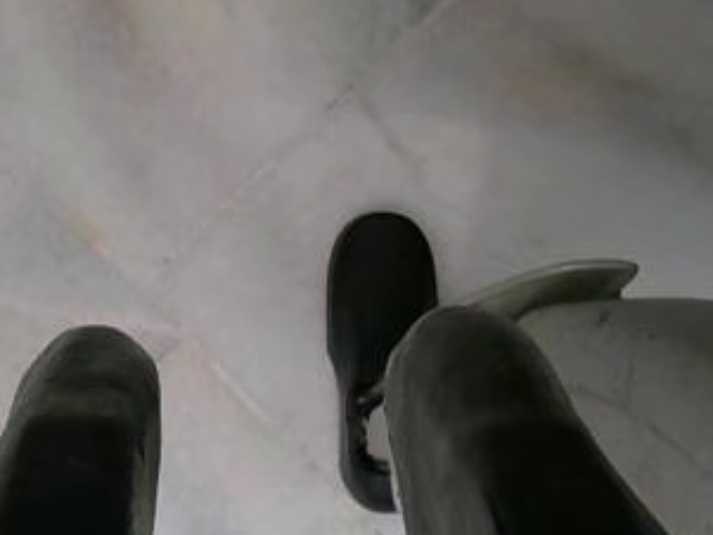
how far is pixel (330, 512) from pixel (477, 316) in real life
Use centimetres. Digits only. 57.0
How far is pixel (583, 436) from me, looking through this camera in centimetres? Digits only. 8.0
Estimate the true distance between pixel (583, 436) and pixel (294, 29). Use centimetres. Digits only. 56.6
Estimate the true distance between pixel (593, 1) and pixel (624, 214). Use centimetres. Digits only. 13.5
What's the depth to pixel (624, 214) in centimetres? Digits only. 64.4
What's the camera's distance to pixel (477, 316) in centimetres? Digits only. 9.9
